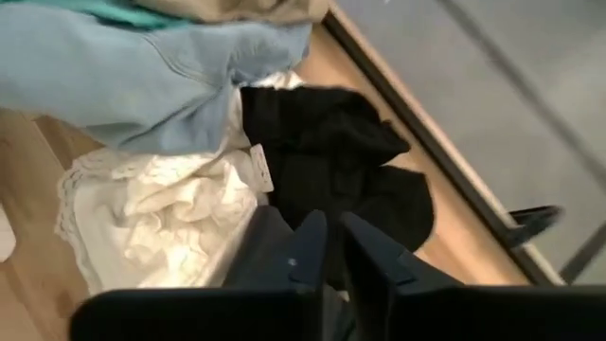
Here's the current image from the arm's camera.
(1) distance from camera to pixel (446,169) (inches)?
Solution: 17.5 inches
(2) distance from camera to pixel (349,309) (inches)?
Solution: 14.0 inches
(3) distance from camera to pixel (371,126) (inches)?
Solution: 14.3 inches
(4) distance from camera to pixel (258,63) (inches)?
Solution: 14.1 inches
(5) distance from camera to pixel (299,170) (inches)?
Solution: 12.5 inches
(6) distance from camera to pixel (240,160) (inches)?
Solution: 13.2 inches
